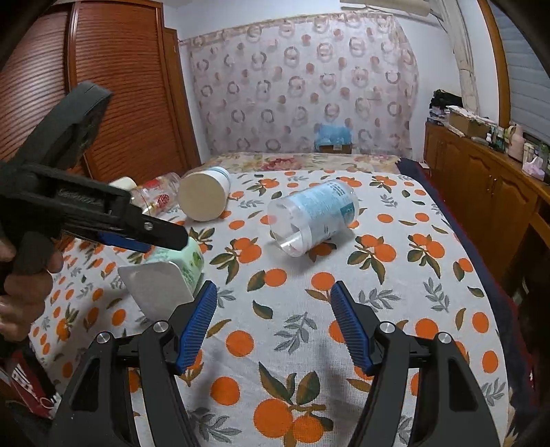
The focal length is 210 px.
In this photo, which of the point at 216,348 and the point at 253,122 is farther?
the point at 253,122

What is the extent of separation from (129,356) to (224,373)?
83 millimetres

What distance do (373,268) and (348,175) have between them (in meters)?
0.220

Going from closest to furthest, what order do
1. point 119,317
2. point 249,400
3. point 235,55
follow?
1. point 249,400
2. point 119,317
3. point 235,55

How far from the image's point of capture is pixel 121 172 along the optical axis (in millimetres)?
846

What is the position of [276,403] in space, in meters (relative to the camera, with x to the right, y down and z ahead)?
(0.001, 0.106, 0.100)

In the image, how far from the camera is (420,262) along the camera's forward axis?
0.173m

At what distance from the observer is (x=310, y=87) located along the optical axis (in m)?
1.659

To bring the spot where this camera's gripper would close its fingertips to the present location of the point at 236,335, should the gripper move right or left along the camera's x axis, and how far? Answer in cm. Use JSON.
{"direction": "left", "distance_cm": 2.9}

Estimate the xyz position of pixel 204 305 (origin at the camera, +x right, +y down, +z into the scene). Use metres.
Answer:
(-0.034, 0.036, 0.096)

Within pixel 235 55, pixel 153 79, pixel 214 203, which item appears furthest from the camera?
pixel 235 55

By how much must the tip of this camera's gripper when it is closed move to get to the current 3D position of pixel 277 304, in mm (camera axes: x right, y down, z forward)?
(2, 23, 35)

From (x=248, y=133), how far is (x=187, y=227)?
2.078m

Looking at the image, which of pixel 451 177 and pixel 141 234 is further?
pixel 451 177

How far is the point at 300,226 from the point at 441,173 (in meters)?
1.951

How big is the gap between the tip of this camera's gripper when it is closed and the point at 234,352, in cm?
5.8

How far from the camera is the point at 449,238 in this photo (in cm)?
18.9

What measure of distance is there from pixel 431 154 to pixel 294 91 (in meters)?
1.474

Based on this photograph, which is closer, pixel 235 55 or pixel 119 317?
pixel 119 317

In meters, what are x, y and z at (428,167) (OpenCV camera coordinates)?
(1.519, -0.628, 1.616)

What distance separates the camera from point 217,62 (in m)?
1.624

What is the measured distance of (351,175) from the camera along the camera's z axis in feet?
1.143

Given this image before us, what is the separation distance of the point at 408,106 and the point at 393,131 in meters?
0.316

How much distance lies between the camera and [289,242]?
8.75 inches

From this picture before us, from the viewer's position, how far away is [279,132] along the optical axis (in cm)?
200.3

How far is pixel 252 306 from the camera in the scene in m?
0.165

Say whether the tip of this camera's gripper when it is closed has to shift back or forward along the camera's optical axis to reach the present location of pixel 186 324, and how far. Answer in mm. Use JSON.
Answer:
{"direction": "back", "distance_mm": 52}
